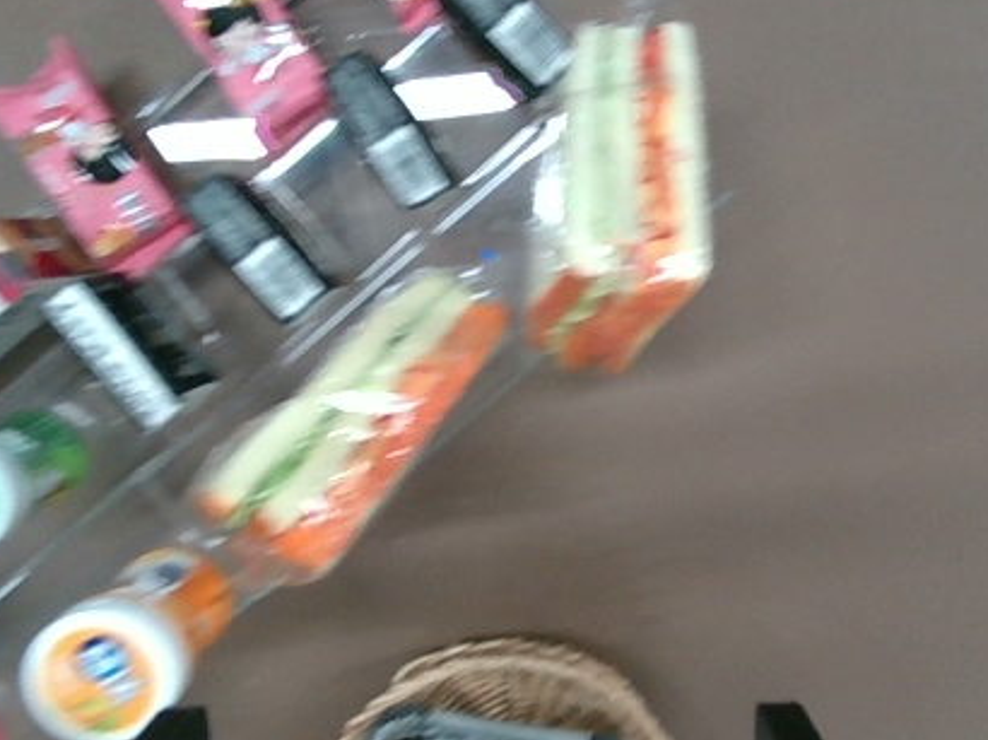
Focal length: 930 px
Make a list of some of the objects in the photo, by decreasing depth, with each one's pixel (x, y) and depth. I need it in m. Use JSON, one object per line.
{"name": "black packaged item", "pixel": [121, 336], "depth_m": 0.420}
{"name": "black packaged item", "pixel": [239, 227], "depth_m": 0.415}
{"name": "black packaged item", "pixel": [372, 114], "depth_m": 0.410}
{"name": "wrapped sandwich", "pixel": [307, 476], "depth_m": 0.333}
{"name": "wrapped sandwich", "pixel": [622, 239], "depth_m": 0.316}

